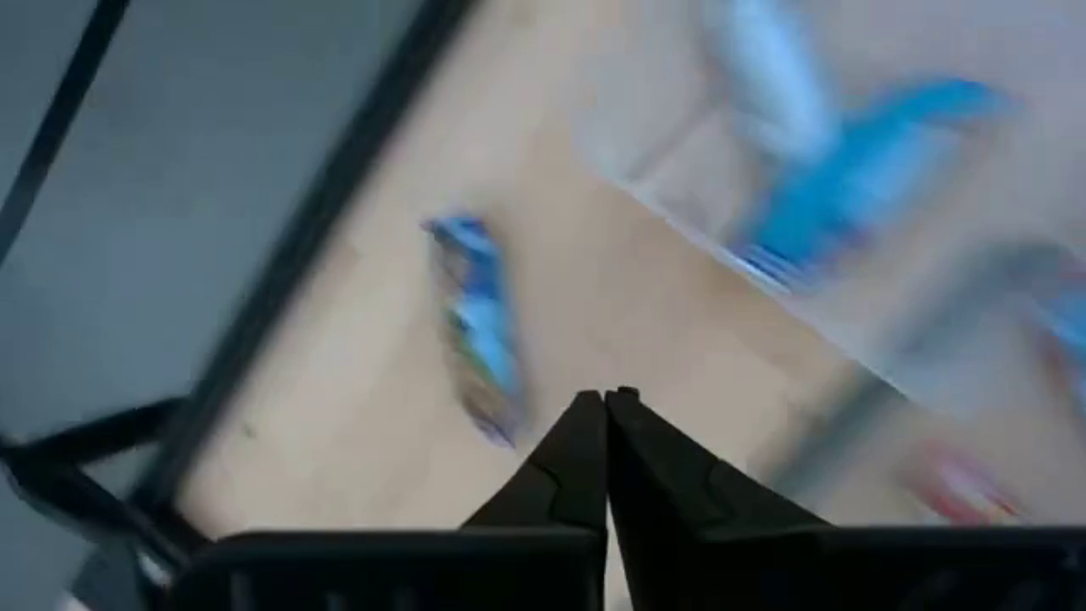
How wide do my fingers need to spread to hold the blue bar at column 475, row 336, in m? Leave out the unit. 0.039
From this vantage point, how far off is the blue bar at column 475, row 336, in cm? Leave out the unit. 31.1
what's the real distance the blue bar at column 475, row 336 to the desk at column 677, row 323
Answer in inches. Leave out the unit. 4.4
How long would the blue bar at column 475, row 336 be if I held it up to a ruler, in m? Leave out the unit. 0.133
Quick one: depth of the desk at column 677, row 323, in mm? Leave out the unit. 291
